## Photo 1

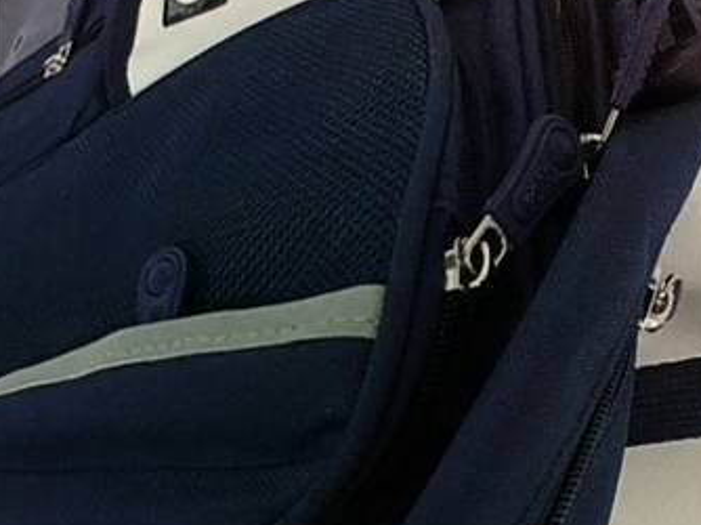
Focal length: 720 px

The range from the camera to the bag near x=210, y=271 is 7.0 inches.
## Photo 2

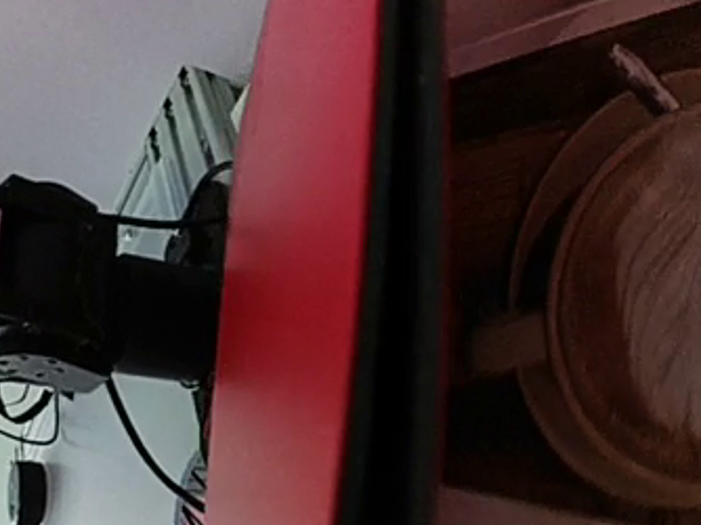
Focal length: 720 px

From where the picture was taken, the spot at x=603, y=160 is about 5.3 inches away.
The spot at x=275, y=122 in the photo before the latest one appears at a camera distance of 7.2 inches.
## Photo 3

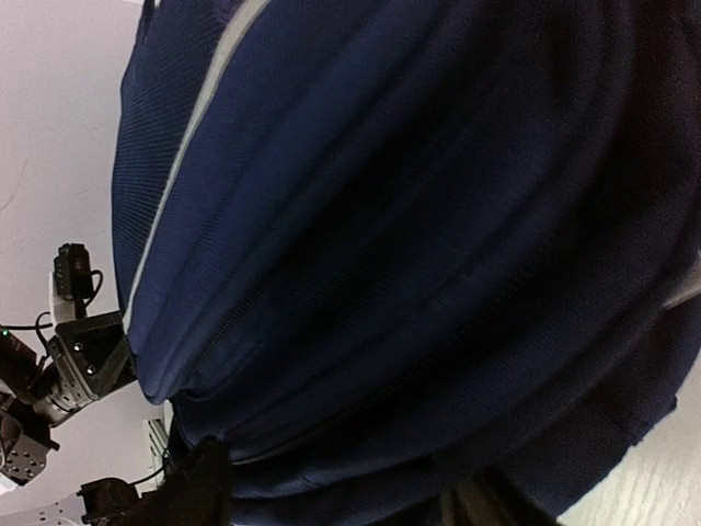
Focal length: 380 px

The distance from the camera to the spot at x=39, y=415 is 10.9 inches.
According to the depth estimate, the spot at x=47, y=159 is 17.8 inches from the camera.
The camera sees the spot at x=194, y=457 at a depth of 3.1 inches.
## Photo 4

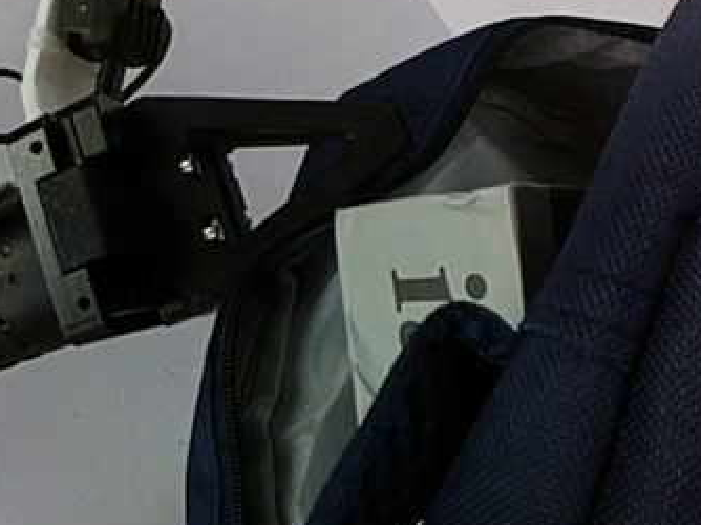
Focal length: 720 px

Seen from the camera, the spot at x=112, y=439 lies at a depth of 25.8 inches.
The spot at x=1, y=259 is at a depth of 8.3 inches.
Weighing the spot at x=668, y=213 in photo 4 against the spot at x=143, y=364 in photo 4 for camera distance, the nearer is the spot at x=668, y=213 in photo 4.
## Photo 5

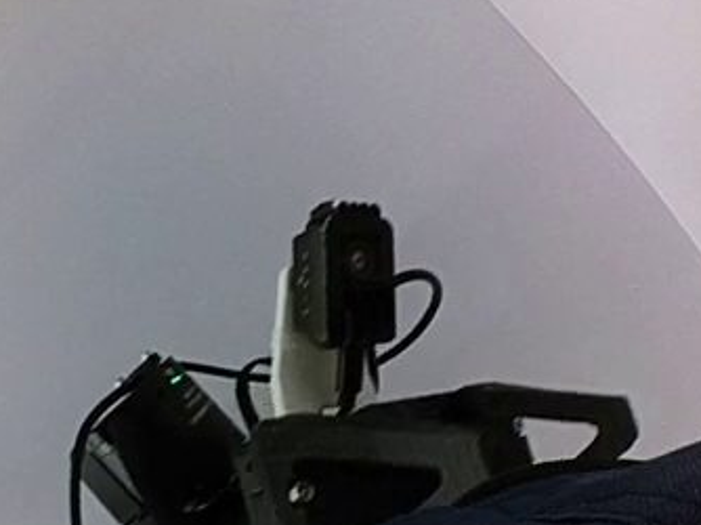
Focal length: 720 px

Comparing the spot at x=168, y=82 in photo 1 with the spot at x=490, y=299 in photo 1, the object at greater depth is the spot at x=168, y=82 in photo 1.
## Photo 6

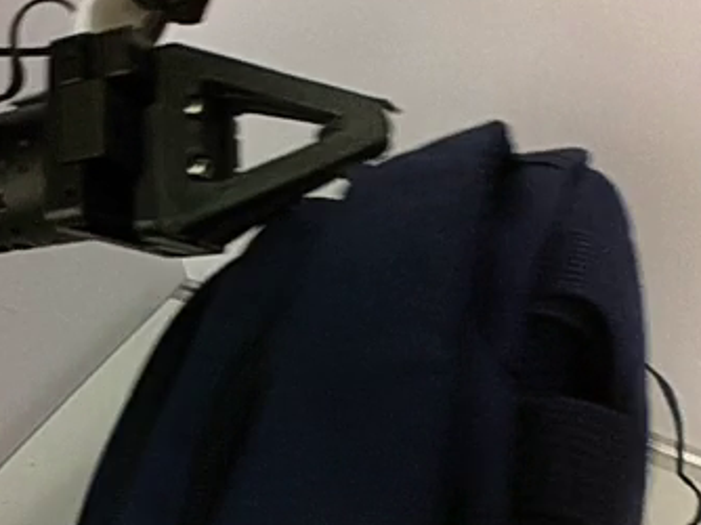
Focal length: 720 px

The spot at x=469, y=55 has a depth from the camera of 21.4 inches.
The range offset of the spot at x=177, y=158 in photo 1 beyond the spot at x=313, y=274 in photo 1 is 1.5 inches.
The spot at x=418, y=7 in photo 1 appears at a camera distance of 6.9 inches.
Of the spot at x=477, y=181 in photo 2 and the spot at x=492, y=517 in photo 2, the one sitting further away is the spot at x=477, y=181 in photo 2.
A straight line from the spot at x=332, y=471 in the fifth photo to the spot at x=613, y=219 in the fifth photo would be 24.7 inches long.
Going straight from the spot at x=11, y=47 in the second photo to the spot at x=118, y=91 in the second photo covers 3.3 inches.
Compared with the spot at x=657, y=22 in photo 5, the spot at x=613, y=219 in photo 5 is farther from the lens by 6.8 inches.
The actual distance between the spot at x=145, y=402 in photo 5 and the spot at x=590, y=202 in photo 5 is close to 23.2 inches.
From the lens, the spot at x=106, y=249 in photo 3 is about 20.7 inches away.
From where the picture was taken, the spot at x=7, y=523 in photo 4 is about 23.8 inches away.
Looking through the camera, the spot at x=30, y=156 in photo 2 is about 19.4 inches away.
